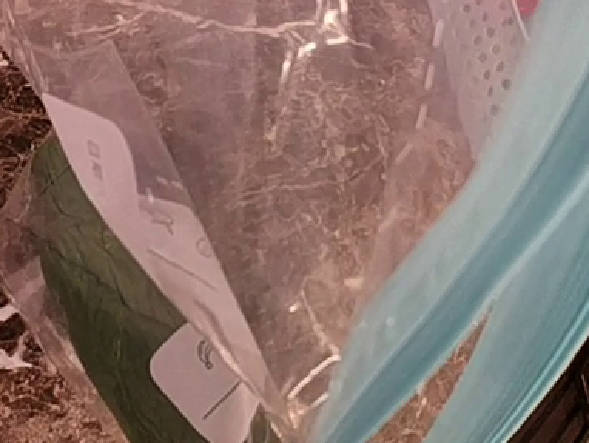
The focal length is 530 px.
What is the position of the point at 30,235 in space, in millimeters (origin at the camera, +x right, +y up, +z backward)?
(-113, -7, -207)

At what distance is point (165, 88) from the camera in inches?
10.93

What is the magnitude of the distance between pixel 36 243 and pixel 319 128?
0.182 m

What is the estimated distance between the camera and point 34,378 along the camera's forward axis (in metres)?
0.193

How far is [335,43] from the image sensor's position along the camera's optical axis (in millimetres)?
345

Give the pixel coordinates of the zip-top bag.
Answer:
(202,119)

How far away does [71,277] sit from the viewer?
0.711 feet

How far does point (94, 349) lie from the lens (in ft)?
0.711

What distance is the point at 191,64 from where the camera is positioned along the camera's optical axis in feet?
0.951

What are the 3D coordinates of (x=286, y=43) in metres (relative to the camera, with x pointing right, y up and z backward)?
(-0.006, 0.114, -0.327)

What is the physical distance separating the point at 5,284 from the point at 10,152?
2.27 inches

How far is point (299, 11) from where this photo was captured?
1.117 feet

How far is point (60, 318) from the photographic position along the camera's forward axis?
21.4cm
